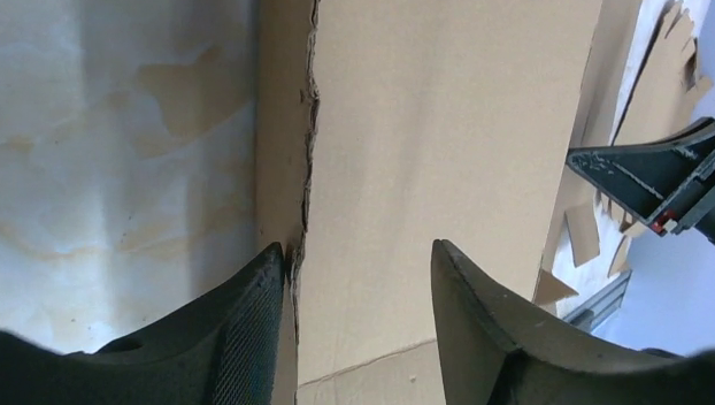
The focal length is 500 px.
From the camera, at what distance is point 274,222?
18.7 cm

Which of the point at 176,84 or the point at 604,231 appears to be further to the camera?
the point at 604,231

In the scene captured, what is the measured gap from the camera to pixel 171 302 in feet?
0.607

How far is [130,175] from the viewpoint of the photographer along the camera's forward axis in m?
0.158

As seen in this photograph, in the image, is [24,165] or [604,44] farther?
[604,44]

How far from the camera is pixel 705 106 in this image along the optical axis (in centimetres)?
76.0

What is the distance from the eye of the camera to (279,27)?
0.164 meters

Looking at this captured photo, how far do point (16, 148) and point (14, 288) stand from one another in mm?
41

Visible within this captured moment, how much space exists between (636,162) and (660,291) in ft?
1.846

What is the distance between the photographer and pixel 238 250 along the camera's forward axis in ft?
0.658

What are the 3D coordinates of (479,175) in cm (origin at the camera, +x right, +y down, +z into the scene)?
(5.9, -1.3, 23.8)

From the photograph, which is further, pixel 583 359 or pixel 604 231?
pixel 604 231

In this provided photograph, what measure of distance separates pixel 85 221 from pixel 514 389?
136 millimetres

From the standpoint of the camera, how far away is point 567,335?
0.080m

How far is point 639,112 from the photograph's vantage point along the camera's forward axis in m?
0.568

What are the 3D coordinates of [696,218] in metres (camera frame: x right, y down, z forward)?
(0.257, 0.012, 0.372)

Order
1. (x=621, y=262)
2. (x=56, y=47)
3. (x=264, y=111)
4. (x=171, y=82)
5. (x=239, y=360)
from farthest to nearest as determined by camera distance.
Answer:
1. (x=621, y=262)
2. (x=264, y=111)
3. (x=171, y=82)
4. (x=56, y=47)
5. (x=239, y=360)

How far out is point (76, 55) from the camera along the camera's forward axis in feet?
0.445

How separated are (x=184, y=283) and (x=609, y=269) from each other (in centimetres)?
69.6

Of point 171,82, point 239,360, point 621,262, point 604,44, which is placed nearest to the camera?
point 239,360

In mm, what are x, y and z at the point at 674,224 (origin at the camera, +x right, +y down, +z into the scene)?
(244, 17, 378)

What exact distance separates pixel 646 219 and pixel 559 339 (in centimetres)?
37.5
